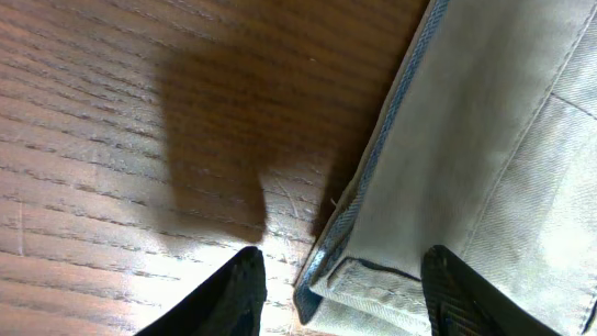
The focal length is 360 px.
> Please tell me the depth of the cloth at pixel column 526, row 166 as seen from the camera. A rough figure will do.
10 centimetres
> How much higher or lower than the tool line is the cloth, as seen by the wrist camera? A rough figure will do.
up 2 centimetres
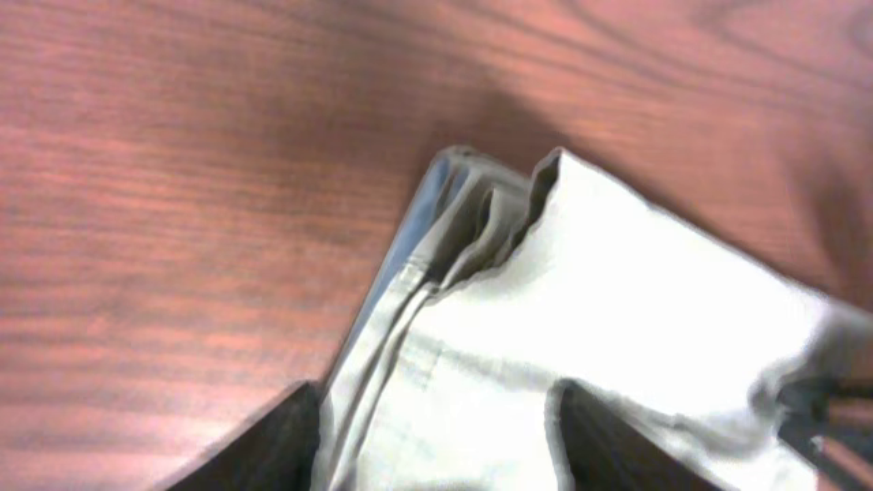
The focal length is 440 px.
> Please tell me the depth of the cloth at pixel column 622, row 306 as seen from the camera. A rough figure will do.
23 centimetres
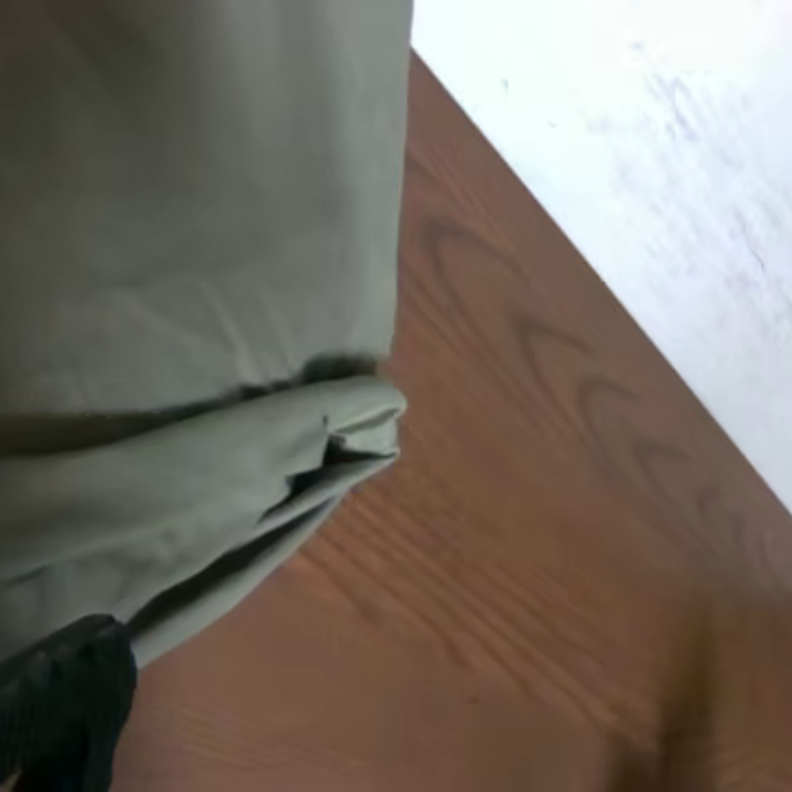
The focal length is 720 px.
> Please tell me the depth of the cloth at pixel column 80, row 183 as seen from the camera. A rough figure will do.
21 centimetres
